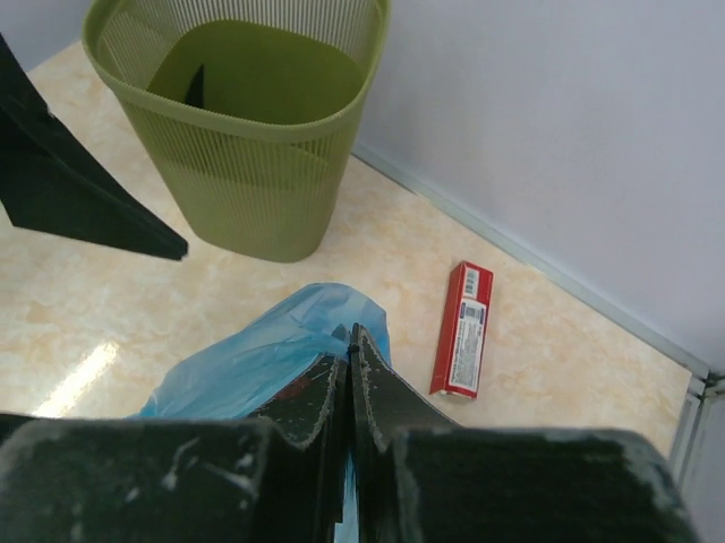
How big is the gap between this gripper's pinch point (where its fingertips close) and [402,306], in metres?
0.481

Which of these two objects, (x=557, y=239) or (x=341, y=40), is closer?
(x=341, y=40)

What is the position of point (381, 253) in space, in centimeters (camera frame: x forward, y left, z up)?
(65.5, -2.8, 3.1)

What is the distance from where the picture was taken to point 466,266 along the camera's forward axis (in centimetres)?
61.7

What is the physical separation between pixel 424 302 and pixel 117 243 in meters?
0.472

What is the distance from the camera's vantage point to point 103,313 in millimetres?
562

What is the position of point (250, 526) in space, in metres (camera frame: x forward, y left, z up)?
(0.029, 0.007, -0.016)

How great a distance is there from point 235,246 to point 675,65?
20.61 inches

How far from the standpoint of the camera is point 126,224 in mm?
199

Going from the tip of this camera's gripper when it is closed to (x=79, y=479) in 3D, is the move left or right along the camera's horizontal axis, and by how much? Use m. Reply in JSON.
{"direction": "left", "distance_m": 0.016}

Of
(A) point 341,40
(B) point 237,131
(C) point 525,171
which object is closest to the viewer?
(B) point 237,131

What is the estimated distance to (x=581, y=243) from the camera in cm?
63.3

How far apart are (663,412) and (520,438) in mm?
738

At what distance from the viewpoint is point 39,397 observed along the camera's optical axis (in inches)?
20.20

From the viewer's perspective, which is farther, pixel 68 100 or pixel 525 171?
pixel 68 100

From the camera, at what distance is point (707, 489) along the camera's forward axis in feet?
1.923

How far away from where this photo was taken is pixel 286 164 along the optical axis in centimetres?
39.9

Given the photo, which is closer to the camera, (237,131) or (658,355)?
(237,131)

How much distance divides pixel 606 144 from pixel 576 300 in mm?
257

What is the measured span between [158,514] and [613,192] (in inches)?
24.37

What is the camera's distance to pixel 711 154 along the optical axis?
1.464 feet

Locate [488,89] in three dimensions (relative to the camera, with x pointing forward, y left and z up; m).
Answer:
(0.536, -0.153, 0.225)

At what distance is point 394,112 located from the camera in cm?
65.0

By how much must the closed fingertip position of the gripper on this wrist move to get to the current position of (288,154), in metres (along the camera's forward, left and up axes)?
(0.235, 0.060, 0.125)

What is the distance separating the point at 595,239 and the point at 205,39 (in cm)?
57.1

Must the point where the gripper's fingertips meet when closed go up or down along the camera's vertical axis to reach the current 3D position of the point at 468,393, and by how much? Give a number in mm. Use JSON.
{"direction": "down", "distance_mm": 122}

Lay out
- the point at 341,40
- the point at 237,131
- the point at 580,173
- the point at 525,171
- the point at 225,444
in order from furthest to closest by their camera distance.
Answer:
the point at 525,171 → the point at 580,173 → the point at 341,40 → the point at 237,131 → the point at 225,444
